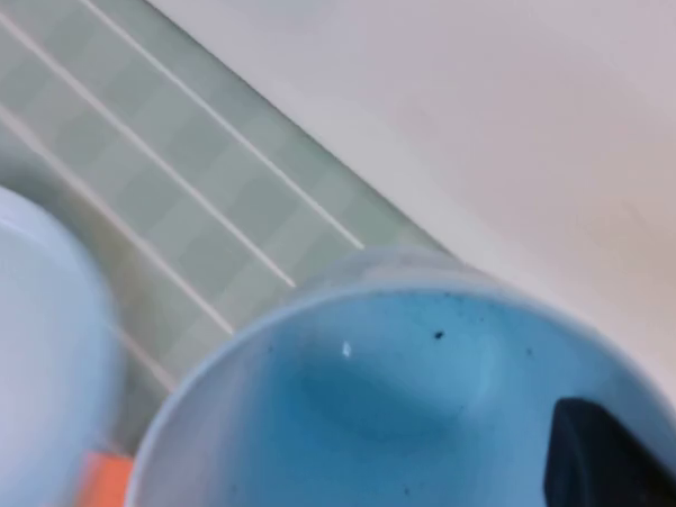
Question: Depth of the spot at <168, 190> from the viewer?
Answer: approx. 398 millimetres

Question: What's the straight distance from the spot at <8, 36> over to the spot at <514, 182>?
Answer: approx. 330 millimetres

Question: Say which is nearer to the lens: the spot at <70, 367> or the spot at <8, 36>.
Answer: the spot at <70, 367>

